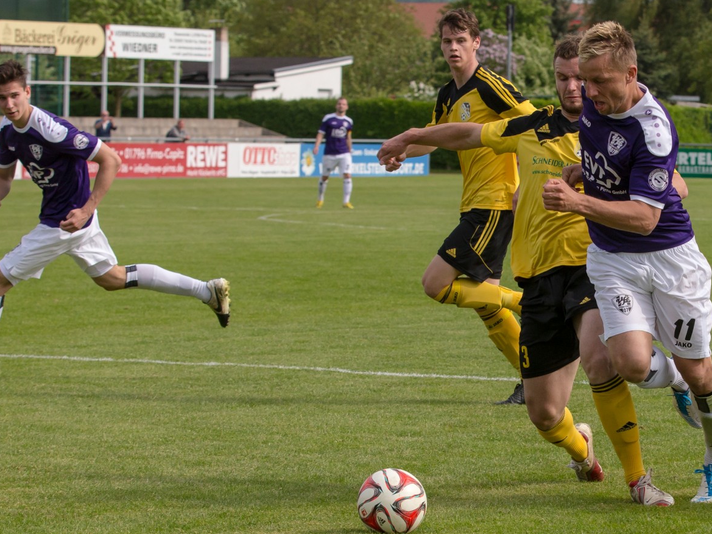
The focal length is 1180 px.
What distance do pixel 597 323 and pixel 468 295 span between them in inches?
89.5

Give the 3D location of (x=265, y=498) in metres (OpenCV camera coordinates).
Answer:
(-0.40, 1.02, 5.19)

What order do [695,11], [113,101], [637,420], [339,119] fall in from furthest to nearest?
1. [695,11]
2. [113,101]
3. [339,119]
4. [637,420]

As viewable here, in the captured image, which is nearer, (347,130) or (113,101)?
(347,130)

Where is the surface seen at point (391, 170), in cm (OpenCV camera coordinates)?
(18, -50, 608)

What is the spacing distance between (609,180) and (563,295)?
2.42 feet

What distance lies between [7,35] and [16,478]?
141ft

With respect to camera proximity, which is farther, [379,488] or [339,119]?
[339,119]

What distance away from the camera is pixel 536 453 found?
6012 mm

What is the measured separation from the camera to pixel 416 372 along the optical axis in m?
8.24

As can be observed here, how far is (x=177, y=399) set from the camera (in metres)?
7.44

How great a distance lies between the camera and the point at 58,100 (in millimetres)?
49450

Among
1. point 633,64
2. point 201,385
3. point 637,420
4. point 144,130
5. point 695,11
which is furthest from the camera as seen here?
point 695,11

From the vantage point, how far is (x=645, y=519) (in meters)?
4.73

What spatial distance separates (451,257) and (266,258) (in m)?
8.39

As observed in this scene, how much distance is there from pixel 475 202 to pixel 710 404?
2903 millimetres

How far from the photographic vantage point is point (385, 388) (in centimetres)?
772

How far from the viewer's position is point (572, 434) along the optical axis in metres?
5.29

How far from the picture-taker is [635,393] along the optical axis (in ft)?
24.4

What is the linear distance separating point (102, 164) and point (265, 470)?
3301 millimetres

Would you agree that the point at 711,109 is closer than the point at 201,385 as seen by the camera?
No

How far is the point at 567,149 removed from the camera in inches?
222

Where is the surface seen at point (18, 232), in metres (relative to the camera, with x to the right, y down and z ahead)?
(-5.40, -0.55, 19.07)
